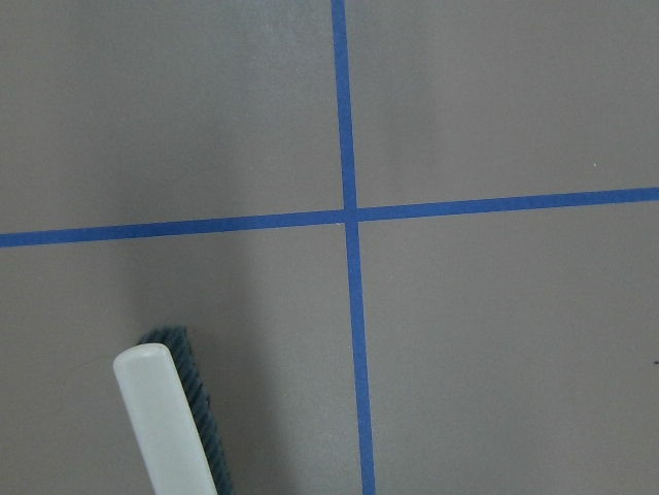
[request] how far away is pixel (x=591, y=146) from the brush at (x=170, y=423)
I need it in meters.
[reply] About 0.361 m, straight-line.
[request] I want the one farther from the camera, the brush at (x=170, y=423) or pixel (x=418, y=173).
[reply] That's pixel (x=418, y=173).
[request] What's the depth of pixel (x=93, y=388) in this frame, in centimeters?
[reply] Pixel (x=93, y=388) sits about 36.2 cm away.
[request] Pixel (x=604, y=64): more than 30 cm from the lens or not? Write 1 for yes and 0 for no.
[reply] 1
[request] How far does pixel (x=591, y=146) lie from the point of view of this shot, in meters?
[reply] It's roughly 0.361 m from the lens.
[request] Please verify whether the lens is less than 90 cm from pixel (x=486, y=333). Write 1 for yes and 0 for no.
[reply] 1
